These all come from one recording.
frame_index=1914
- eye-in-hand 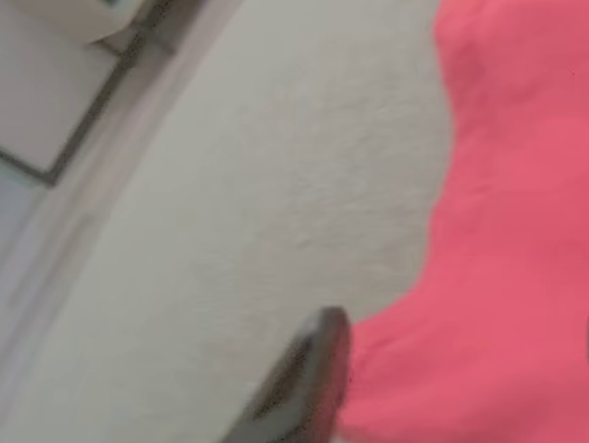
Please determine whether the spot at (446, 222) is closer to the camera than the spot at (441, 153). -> Yep
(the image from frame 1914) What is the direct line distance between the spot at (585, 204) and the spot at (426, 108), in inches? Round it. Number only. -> 5
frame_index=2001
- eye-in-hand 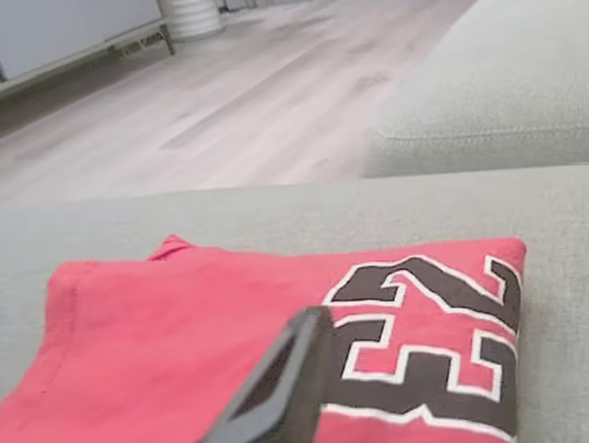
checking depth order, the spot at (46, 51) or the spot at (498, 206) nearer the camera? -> spot at (498, 206)
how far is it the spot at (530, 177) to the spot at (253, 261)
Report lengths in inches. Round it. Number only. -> 8
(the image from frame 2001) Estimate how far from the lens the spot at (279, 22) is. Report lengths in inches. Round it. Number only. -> 144
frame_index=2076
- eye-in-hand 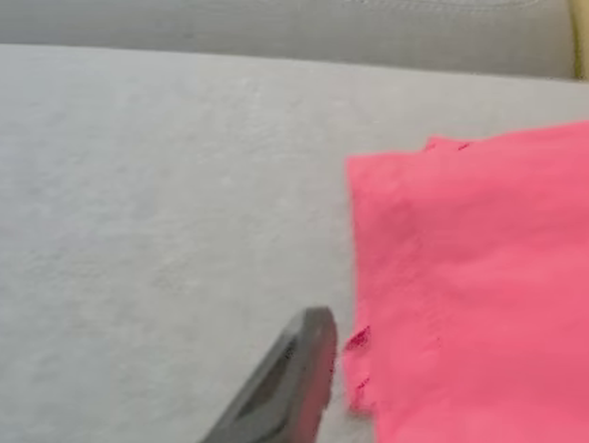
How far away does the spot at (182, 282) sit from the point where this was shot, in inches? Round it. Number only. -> 9
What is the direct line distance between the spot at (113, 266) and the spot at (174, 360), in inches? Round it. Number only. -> 2
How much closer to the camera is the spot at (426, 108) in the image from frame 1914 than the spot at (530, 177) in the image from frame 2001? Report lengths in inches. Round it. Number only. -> 6
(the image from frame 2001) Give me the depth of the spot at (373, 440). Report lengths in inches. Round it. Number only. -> 7
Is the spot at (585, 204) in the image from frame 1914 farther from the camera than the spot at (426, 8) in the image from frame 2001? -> Nope
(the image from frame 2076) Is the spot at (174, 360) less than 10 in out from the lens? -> Yep
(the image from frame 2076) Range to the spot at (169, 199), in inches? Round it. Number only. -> 10
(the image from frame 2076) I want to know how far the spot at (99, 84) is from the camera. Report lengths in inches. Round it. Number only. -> 13
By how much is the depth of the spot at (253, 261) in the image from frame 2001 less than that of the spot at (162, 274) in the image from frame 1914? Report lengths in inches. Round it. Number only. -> 4
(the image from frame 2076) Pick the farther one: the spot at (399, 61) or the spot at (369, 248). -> spot at (399, 61)
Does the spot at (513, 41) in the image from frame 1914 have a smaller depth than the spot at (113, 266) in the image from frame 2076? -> Yep
